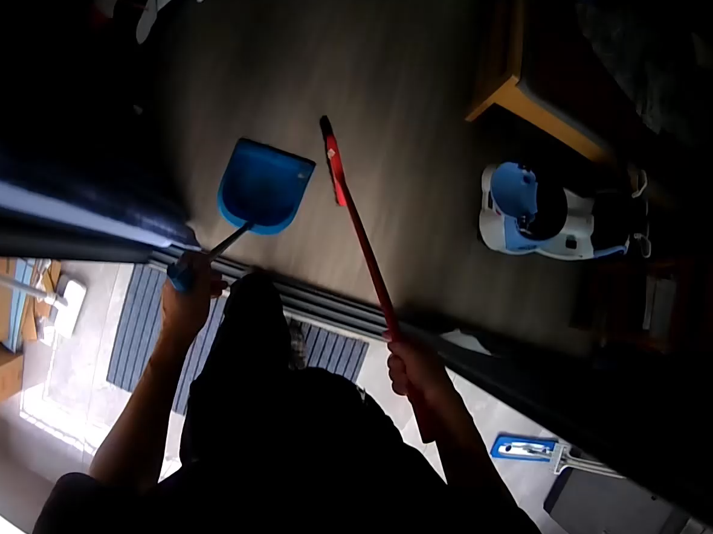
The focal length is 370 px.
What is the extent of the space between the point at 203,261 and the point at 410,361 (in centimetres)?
31.5

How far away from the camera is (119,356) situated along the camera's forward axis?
128.8 cm

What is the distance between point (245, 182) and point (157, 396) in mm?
749

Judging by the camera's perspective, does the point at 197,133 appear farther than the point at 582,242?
No

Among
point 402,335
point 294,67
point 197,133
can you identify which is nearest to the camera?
point 402,335

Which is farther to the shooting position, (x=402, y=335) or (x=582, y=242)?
(x=582, y=242)

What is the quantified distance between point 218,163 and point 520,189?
1137mm

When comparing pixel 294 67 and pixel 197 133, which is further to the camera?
pixel 294 67

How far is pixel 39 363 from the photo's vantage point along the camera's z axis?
1275 millimetres

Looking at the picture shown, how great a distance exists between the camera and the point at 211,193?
1.34 m

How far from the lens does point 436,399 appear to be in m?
0.47

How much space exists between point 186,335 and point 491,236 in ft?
3.94

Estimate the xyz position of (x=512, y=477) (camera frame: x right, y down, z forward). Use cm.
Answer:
(86.7, 110.0, 162.8)

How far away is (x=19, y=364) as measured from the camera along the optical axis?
1161 millimetres

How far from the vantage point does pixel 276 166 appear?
3.415ft

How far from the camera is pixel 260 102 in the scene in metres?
1.39

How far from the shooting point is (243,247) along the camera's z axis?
4.304ft

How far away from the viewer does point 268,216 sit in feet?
3.42

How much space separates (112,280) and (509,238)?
159.5 centimetres

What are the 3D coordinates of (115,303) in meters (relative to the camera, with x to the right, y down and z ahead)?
(-0.989, 0.152, 1.302)

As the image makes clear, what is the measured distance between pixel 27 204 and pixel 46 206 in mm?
38

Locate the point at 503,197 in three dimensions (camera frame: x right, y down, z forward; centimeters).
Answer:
(51.6, -24.0, 121.1)

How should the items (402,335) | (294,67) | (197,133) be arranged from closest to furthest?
(402,335), (197,133), (294,67)
